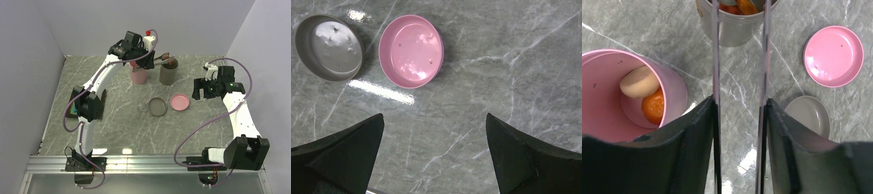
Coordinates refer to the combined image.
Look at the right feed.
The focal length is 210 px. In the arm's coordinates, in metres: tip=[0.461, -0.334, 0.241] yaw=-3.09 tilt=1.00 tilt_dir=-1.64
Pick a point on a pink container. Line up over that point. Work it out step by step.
Pink container: pixel (613, 102)
Where the gripper would land: (725, 99)
Error right in the image ≈ -0.168 m
Error up in the image ≈ -0.005 m
Image right, in the arm's axes = (cos(yaw), sin(yaw)) = (cos(-3.09), sin(-3.09)) = (-0.999, -0.052)
Image up, in the arm's axes = (-sin(yaw), cos(yaw)) = (0.052, -0.999)
Move = error right × image right + error up × image up = -0.168 × (-0.999, -0.052) + (-0.005) × (0.052, -0.999) = (0.168, 0.014) m
Target = tip + move = (0.461, -0.334) + (0.168, 0.014) = (0.629, -0.320) m
Length of the move = √(0.168² + 0.014²) = 0.169 m
Lined up to begin with (within 0.02 m)? 0.169 ≥ 0.02, so no
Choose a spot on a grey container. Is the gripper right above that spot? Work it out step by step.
Grey container: pixel (740, 28)
Where the gripper would land: (725, 99)
Error right in the image ≈ 0.009 m
Error up in the image ≈ 0.087 m
Image right, in the arm's axes = (cos(yaw), sin(yaw)) = (cos(-3.09), sin(-3.09)) = (-0.999, -0.052)
Image up, in the arm's axes = (-sin(yaw), cos(yaw)) = (0.052, -0.999)
Move = error right × image right + error up × image up = 0.009 × (-0.999, -0.052) + 0.087 × (0.052, -0.999) = (-0.004, -0.087) m
Target = tip + move = (0.461, -0.334) + (-0.004, -0.087) = (0.457, -0.421) m
Length of the move = √((-0.004)² + (-0.087)²) = 0.087 m
Lined up (within 0.02 m)? 0.087 ≥ 0.02, so no
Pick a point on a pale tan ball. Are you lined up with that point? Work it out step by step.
Pale tan ball: pixel (638, 81)
Where the gripper would land: (725, 99)
Error right in the image ≈ -0.126 m
Error up in the image ≈ 0.025 m
Image right, in the arm's axes = (cos(yaw), sin(yaw)) = (cos(-3.09), sin(-3.09)) = (-0.999, -0.052)
Image up, in the arm's axes = (-sin(yaw), cos(yaw)) = (0.052, -0.999)
Move = error right × image right + error up × image up = -0.126 × (-0.999, -0.052) + 0.025 × (0.052, -0.999) = (0.127, -0.018) m
Target = tip + move = (0.461, -0.334) + (0.127, -0.018) = (0.588, -0.352) m
Length of the move = √(0.127² + (-0.018)²) = 0.128 m
Lined up (within 0.02 m)? 0.128 ≥ 0.02, so no
